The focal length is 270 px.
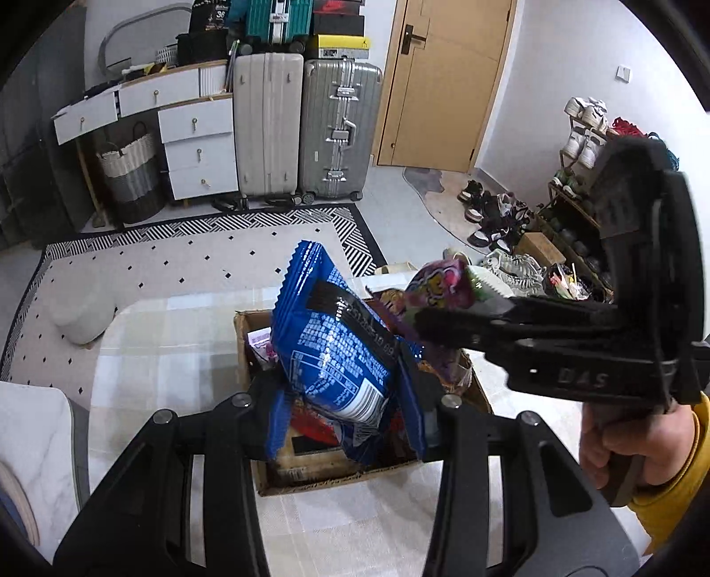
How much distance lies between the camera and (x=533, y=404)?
0.320m

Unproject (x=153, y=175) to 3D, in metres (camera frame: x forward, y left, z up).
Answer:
(1.149, 1.060, 0.577)

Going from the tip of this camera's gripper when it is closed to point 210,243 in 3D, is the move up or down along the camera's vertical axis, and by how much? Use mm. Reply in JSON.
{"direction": "up", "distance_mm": 209}

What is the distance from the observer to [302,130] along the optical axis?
3.744ft

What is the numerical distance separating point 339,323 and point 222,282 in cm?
103.6

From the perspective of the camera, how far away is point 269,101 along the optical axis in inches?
38.82

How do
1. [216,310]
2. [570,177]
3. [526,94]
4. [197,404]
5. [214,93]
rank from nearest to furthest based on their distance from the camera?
[197,404] < [216,310] < [214,93] < [570,177] < [526,94]

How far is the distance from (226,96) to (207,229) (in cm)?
64.7

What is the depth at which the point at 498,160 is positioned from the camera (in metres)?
2.000

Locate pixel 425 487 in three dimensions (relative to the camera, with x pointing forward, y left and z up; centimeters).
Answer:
(24.3, -9.1, -23.9)

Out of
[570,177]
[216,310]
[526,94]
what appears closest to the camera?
[216,310]

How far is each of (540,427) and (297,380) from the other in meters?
0.078

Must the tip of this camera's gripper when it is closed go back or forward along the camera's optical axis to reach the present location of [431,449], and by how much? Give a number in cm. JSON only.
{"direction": "back", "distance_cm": 6.8}

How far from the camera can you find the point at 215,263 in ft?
3.512

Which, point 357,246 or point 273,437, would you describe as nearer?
point 273,437

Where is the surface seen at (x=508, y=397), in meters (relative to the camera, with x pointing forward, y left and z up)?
(0.329, -0.239, -0.172)

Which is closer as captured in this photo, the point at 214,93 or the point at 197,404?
the point at 197,404

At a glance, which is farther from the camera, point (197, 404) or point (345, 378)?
point (197, 404)

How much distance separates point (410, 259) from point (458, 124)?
147.7 cm

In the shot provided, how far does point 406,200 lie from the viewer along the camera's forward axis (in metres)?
1.640

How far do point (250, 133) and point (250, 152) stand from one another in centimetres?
9.6

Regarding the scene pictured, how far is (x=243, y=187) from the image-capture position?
4.198 feet

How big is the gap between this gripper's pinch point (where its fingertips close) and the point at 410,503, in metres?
0.249

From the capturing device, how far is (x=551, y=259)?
3.965 feet

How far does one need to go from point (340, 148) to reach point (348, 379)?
1327 mm

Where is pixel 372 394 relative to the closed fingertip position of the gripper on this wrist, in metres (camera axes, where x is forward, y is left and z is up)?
(-0.031, -0.010, -0.009)

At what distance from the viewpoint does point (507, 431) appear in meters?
0.062
